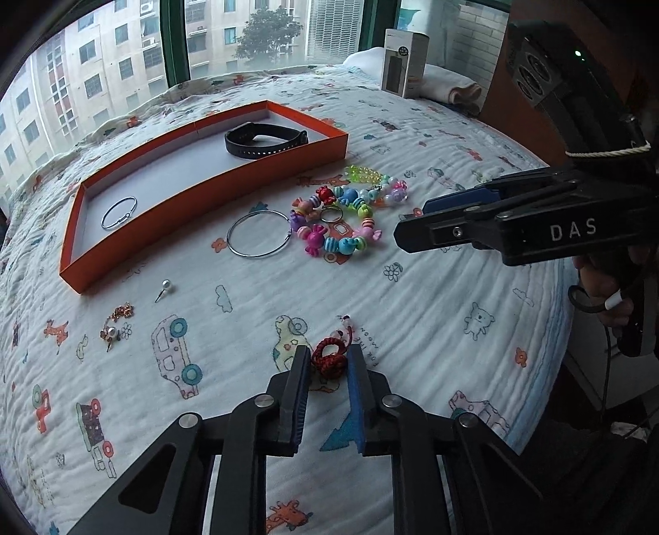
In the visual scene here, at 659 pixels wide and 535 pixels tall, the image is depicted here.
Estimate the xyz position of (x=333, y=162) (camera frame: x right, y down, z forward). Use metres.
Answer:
(0.003, -0.129, 0.242)

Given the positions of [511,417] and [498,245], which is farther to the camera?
[511,417]

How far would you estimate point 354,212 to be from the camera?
7.75 inches

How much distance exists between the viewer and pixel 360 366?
0.10m

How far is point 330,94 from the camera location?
0.41 metres

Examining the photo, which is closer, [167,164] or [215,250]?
[215,250]

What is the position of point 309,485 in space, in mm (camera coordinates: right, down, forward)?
(-9, 93, 91)

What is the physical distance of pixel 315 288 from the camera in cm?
15.5

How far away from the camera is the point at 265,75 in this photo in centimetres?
47.6

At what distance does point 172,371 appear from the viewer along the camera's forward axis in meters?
0.12

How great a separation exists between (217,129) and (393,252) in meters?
0.31

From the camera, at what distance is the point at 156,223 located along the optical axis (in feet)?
0.53

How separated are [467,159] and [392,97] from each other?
0.969 feet

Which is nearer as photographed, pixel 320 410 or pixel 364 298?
pixel 320 410

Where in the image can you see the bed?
[453,288]

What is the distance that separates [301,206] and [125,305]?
152mm

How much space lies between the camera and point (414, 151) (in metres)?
0.27

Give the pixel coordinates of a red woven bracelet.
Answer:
(325, 358)

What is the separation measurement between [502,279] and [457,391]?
0.335 feet
